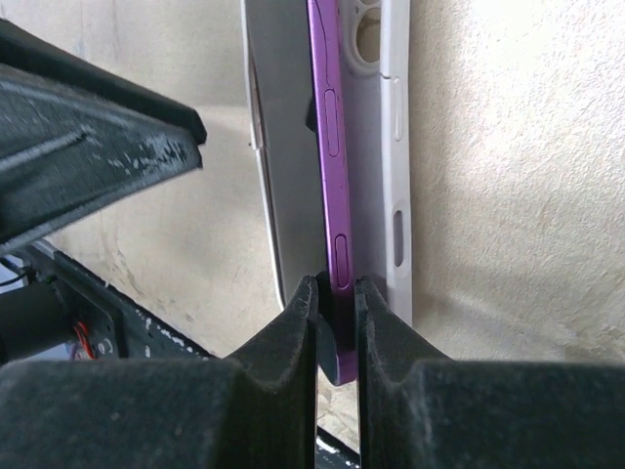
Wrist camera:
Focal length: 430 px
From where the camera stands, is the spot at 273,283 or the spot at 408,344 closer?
The spot at 408,344.

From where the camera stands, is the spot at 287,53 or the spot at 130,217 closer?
The spot at 287,53.

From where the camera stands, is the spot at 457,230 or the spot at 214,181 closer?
The spot at 457,230.

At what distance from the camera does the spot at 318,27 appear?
12.1 centimetres.

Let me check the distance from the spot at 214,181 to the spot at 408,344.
16.9 centimetres.

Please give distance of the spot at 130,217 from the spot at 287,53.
20.1 centimetres.

